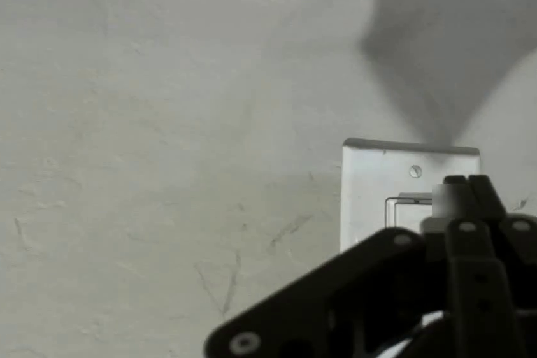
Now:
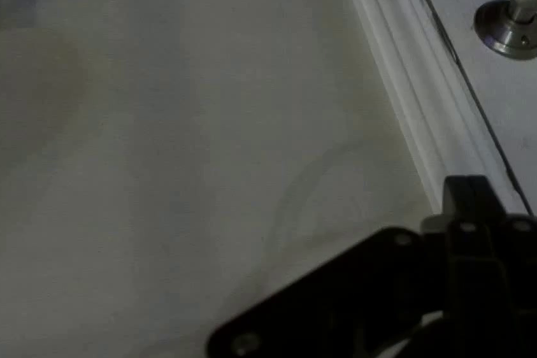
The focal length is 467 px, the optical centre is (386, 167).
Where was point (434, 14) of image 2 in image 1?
out of view
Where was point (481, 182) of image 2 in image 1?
on the gripper
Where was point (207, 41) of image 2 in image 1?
out of view
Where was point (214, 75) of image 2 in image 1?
out of view
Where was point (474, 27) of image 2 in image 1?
out of view
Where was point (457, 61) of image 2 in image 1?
out of view
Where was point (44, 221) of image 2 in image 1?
out of view
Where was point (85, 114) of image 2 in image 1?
out of view
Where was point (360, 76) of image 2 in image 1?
out of view
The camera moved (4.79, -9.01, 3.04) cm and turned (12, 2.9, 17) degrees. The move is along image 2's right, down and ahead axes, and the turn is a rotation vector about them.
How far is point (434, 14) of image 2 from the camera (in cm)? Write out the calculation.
Same point in image 1: out of view, so can't triangulate
Estimated depth ≈ 40.6 cm
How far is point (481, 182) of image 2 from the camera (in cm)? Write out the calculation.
Same point in image 1: it moves with the camera, so can't triangulate
Estimated depth ≈ 16.3 cm
